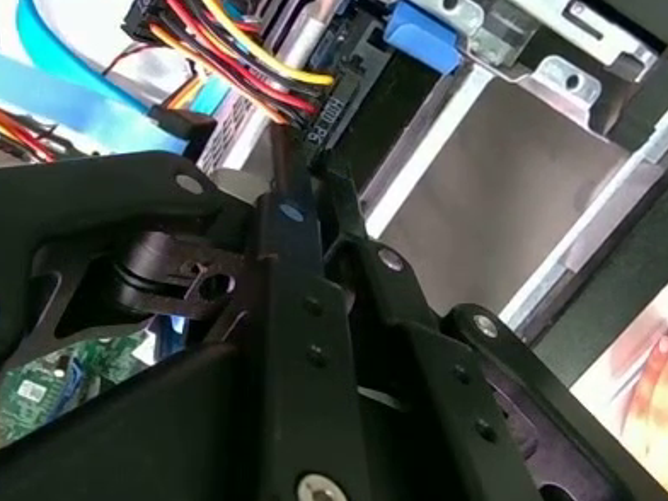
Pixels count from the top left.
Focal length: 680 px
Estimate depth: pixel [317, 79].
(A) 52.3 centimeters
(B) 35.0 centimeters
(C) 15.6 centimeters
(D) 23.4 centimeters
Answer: C
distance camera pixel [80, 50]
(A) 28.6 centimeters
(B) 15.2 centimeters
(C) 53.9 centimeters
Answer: A
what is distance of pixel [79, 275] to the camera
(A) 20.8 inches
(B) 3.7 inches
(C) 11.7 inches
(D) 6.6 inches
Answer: B
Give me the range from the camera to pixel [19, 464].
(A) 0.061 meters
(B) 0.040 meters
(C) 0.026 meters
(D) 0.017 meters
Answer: A
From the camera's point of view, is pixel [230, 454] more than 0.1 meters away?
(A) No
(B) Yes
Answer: A
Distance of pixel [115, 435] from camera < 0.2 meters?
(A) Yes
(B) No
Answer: A
